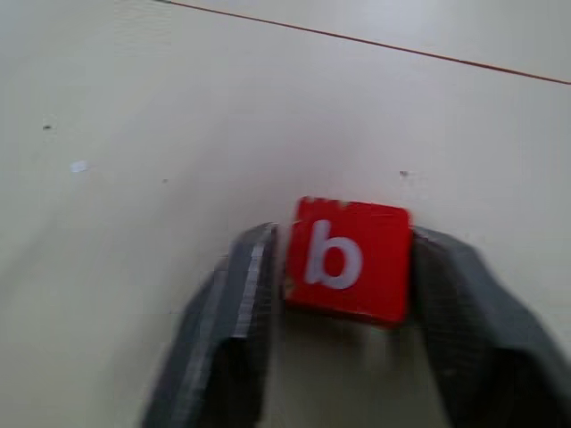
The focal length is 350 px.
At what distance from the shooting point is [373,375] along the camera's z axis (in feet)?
0.292

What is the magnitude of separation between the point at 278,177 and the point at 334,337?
2.15 inches

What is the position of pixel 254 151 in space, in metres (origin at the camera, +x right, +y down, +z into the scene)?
(-0.009, -0.022, 0.127)

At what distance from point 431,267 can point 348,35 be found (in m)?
0.123

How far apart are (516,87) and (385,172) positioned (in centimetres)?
7.3

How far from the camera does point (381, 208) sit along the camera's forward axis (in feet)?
0.309

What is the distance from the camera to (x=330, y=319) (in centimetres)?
9.7

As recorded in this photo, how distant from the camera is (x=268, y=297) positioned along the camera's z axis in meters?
0.086

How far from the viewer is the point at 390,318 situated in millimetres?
84

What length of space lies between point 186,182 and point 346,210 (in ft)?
0.188

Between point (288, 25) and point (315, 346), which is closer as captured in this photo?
point (315, 346)

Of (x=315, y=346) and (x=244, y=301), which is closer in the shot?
(x=244, y=301)

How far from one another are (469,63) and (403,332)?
4.80 inches

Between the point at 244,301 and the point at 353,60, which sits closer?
the point at 244,301

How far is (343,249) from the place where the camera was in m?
0.092

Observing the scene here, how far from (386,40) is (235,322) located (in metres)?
0.146

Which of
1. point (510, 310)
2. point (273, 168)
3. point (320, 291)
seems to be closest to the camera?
point (510, 310)

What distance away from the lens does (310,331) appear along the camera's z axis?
0.096 metres

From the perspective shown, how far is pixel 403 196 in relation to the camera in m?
0.116

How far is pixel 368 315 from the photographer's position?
85mm

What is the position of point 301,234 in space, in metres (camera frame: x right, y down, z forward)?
(0.005, 0.005, 0.095)

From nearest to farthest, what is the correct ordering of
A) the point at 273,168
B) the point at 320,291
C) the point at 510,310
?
the point at 510,310
the point at 320,291
the point at 273,168

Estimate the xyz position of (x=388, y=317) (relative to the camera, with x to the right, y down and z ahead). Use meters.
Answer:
(0.026, 0.025, 0.084)
